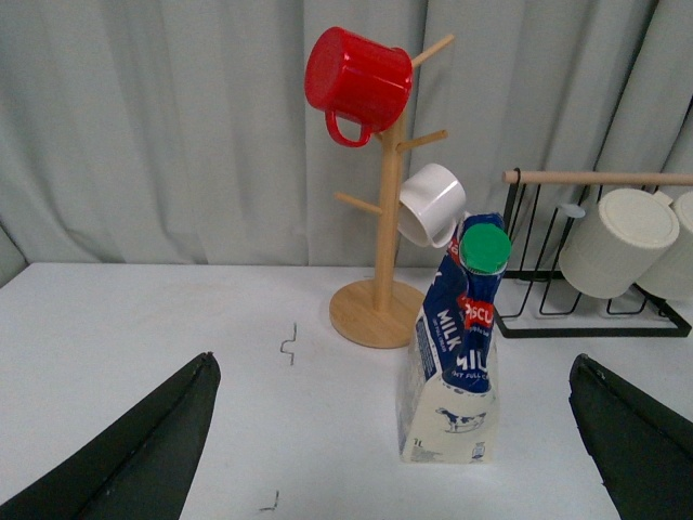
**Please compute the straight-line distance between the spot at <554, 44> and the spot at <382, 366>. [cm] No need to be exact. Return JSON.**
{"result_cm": 39}

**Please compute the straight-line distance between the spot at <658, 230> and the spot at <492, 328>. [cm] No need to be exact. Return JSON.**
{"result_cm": 25}

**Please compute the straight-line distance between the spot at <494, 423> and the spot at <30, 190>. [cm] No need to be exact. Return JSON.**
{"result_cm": 60}

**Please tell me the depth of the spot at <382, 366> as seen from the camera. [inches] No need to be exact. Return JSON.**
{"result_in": 18}

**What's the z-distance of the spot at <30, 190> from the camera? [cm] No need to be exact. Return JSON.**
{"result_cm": 54}

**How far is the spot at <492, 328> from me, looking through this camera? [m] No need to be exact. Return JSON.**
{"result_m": 0.28}

